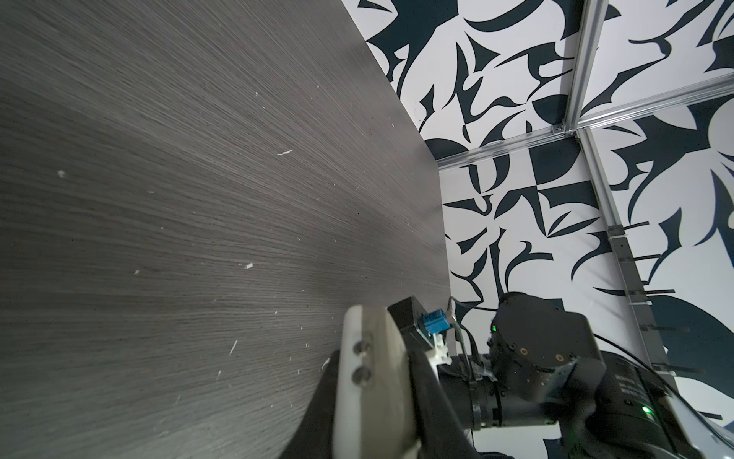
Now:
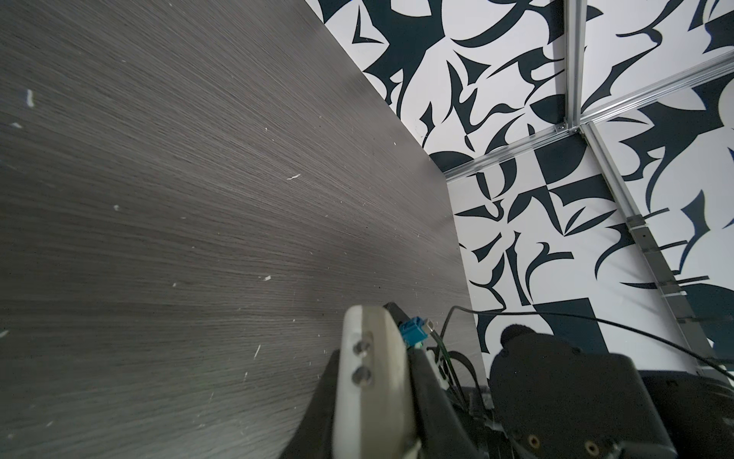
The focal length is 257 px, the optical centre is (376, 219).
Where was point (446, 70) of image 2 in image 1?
[454, 53]
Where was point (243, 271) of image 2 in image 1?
[221, 258]
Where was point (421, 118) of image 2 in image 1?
[421, 101]
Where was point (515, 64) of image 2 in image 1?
[525, 57]
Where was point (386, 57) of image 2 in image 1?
[393, 29]
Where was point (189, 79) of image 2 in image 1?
[165, 20]
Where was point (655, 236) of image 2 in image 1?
[632, 247]
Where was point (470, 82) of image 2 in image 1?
[477, 69]
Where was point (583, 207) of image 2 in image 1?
[568, 211]
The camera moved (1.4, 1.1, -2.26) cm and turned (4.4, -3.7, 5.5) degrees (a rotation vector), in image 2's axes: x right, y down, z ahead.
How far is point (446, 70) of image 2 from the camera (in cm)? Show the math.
In image 1: (454, 53)
Lens distortion: small, but non-square pixels can throw off triangulation
Estimated depth ≈ 62.8 cm
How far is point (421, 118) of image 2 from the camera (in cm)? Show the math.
In image 1: (421, 101)
Lens distortion: small, but non-square pixels can throw off triangulation
Estimated depth ≈ 75.2 cm
